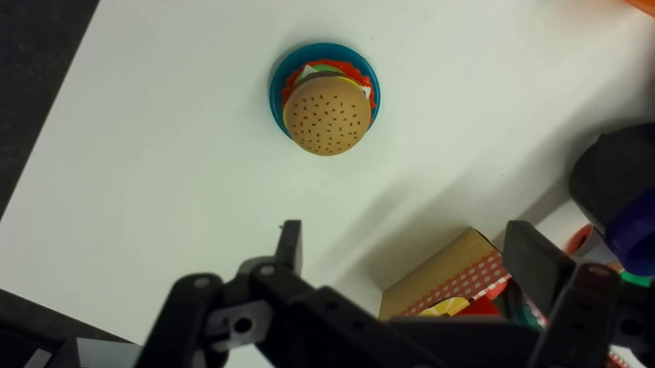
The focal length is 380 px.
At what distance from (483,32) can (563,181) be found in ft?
0.622

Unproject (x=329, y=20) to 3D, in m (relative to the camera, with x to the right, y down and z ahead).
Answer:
(0.000, -0.138, 0.313)

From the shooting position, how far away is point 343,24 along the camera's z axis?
1.034ft

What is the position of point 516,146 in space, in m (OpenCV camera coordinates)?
(0.188, -0.039, 0.377)

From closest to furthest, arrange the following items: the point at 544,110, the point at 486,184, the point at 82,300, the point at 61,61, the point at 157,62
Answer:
the point at 157,62, the point at 544,110, the point at 486,184, the point at 82,300, the point at 61,61

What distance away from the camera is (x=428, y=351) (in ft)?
0.256

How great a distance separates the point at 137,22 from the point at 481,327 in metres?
0.338

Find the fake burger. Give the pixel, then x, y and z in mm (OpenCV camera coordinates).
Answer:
(327, 117), at (-1, -52, 285)

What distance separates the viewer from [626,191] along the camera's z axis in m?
0.319

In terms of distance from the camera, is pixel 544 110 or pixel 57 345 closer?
pixel 544 110

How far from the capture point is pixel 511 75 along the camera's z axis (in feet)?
1.118

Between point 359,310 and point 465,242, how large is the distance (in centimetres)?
35.6

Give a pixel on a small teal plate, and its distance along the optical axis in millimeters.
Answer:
(279, 76), 328 millimeters

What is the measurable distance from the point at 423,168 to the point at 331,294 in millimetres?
310

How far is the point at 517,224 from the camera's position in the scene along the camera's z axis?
14.9 cm

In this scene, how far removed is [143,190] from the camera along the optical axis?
393 millimetres

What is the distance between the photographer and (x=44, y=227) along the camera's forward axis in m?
0.414

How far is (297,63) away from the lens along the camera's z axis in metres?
0.321

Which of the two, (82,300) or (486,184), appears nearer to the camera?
(486,184)
